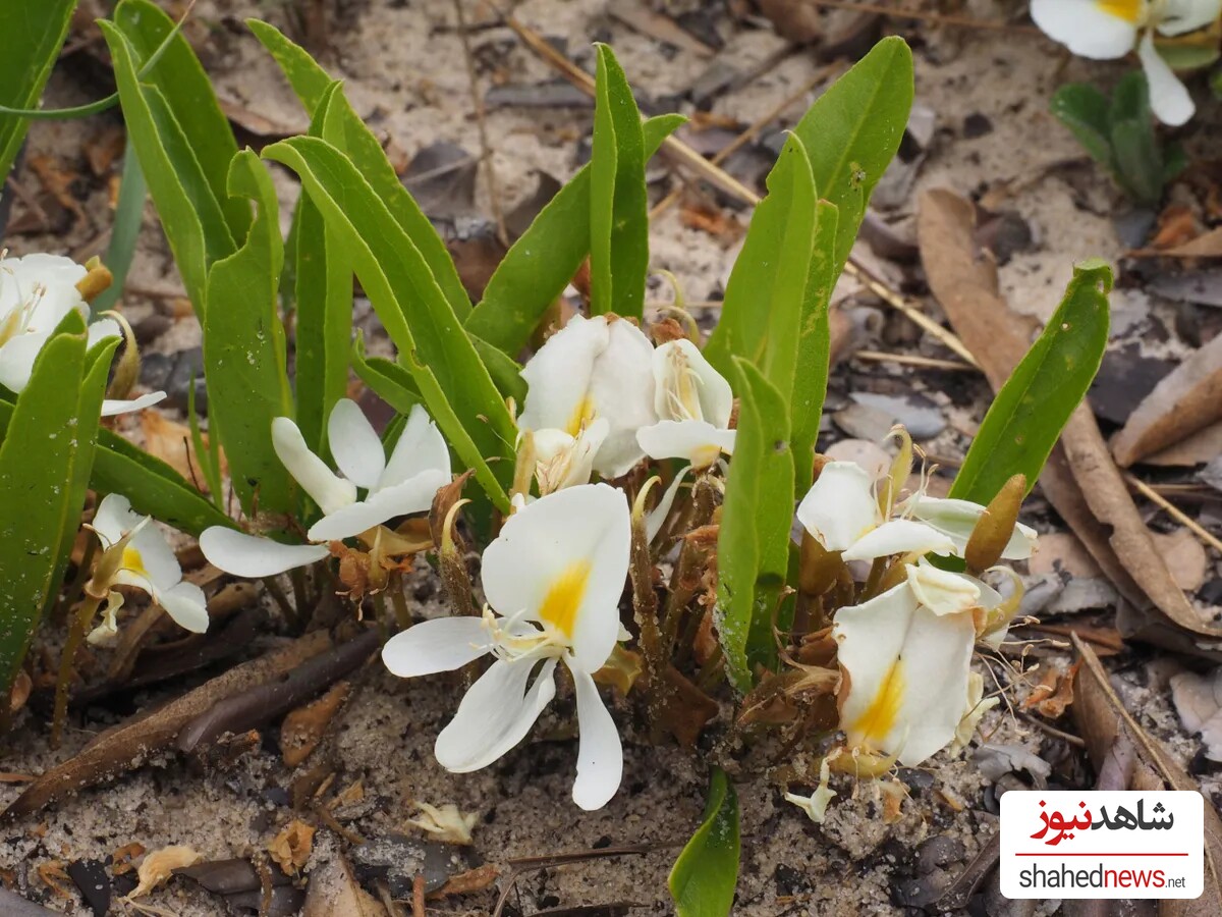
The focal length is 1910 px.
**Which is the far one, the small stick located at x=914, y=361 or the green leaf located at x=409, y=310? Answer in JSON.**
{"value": "small stick"}

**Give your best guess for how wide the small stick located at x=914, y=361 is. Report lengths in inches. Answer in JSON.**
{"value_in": 0.1}

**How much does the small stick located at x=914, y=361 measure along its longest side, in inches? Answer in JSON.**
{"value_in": 1.3}

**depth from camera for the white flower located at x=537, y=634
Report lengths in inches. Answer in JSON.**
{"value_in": 12.8}

